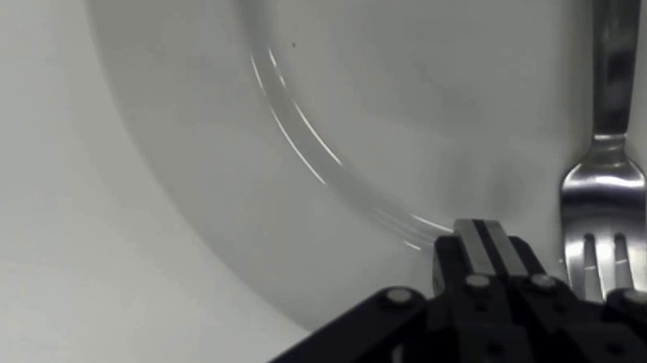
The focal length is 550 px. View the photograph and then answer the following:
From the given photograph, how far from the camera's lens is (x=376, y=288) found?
187 millimetres

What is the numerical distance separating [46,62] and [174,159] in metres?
0.053

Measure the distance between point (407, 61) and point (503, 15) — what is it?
0.101 feet

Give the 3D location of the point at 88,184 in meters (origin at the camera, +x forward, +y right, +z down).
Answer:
(0.205, -0.084, 0.001)

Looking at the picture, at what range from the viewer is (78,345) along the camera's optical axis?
0.224 m

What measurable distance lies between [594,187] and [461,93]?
0.168 ft

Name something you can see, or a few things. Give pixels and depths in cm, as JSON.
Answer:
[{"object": "fork", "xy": [607, 174], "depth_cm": 16.3}, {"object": "tines", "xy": [604, 263], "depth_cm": 17.0}, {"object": "plate", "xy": [170, 54], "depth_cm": 18.7}, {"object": "table", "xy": [10, 263], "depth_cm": 22.0}]

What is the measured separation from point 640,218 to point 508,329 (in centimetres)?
9.5

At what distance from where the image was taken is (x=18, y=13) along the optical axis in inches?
7.62

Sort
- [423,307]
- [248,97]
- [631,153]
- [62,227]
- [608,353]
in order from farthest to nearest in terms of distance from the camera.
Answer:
[62,227] > [248,97] > [631,153] > [423,307] > [608,353]

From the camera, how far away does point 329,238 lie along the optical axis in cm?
18.8

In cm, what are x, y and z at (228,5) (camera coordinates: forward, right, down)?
(17.8, -3.0, -5.6)

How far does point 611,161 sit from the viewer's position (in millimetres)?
162

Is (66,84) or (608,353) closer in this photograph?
(608,353)

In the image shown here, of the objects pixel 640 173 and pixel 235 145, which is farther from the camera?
pixel 235 145

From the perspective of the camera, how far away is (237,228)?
0.198 meters

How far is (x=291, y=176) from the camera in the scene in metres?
0.185

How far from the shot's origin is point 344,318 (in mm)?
111
